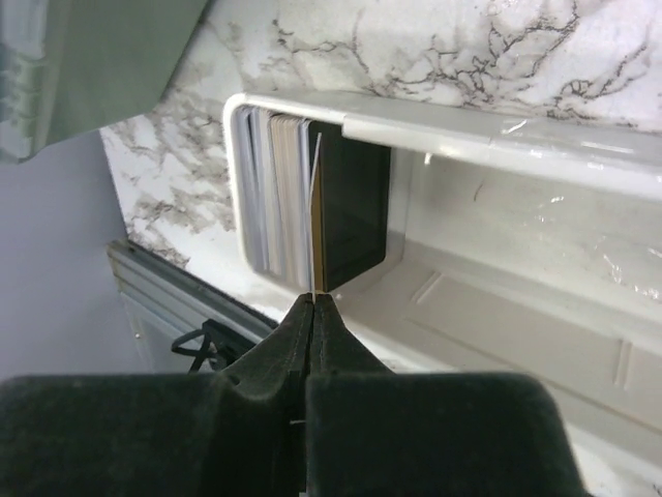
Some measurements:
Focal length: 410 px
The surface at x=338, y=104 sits 167 mm from the camera.
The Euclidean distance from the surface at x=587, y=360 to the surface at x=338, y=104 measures 145 mm.
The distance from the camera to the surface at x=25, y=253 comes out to 428 mm.
